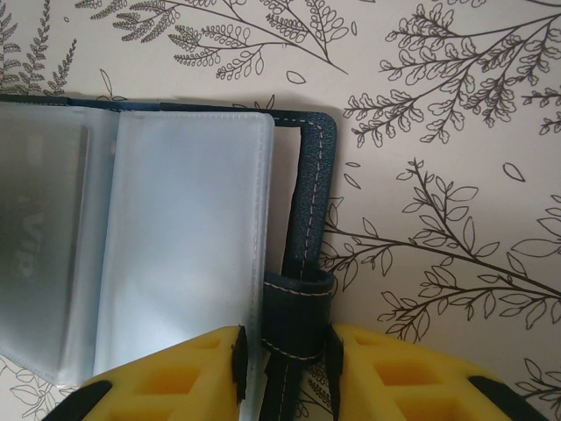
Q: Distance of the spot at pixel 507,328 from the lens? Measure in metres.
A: Approximately 0.079 m.
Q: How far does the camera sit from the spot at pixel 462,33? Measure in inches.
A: The spot at pixel 462,33 sits about 3.3 in away.
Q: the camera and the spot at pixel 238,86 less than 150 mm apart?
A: Yes
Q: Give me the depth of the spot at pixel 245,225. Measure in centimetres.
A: Depth: 9.0 cm.
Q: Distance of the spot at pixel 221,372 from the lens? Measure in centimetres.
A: That's 6.8 cm.
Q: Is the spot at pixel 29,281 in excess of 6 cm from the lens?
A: Yes
